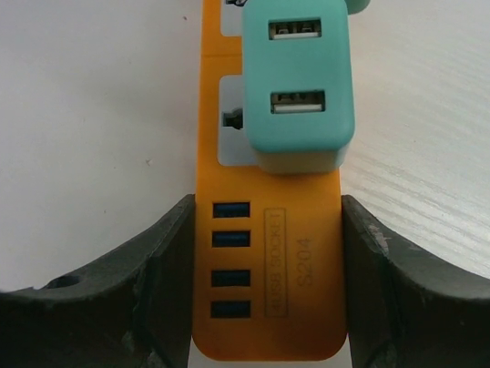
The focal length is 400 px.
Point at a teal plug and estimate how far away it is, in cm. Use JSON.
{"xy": [298, 89], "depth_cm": 8.9}
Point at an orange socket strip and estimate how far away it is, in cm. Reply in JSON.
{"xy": [274, 321], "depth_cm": 11.9}
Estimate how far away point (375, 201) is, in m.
0.16
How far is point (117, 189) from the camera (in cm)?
16.5
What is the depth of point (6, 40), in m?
0.19
